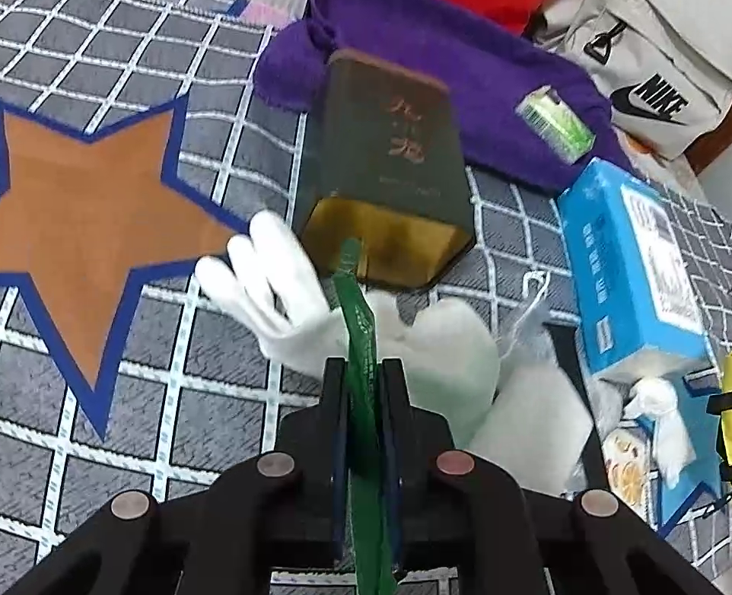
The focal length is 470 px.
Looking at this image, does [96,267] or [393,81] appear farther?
[393,81]

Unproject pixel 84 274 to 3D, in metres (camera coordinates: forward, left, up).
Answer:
(0.188, 0.130, 0.008)

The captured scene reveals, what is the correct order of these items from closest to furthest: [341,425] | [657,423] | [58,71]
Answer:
[341,425], [58,71], [657,423]

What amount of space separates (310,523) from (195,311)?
0.154 meters

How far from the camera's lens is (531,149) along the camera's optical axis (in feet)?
1.054

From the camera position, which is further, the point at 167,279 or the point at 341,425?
the point at 167,279

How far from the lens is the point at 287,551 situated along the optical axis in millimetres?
67

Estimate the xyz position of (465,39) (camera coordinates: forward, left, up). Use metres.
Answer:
(0.430, -0.106, 0.268)

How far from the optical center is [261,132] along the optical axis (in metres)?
0.265

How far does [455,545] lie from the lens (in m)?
0.068

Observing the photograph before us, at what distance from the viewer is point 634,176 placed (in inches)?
15.78

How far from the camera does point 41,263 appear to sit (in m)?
0.180

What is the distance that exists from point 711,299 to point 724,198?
410 mm

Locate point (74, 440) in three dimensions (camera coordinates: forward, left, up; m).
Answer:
(0.156, 0.116, -0.061)

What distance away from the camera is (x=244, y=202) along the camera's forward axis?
238 mm

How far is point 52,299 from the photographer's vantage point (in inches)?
6.95

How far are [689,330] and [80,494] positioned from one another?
35.7 cm

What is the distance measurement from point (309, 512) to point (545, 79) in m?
0.523

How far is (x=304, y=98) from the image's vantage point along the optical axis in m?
0.282

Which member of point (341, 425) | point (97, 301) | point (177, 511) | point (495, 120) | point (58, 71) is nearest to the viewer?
point (177, 511)

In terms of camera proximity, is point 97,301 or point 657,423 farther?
point 657,423

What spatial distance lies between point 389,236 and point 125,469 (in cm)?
15.5

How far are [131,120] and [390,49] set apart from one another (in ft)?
0.798
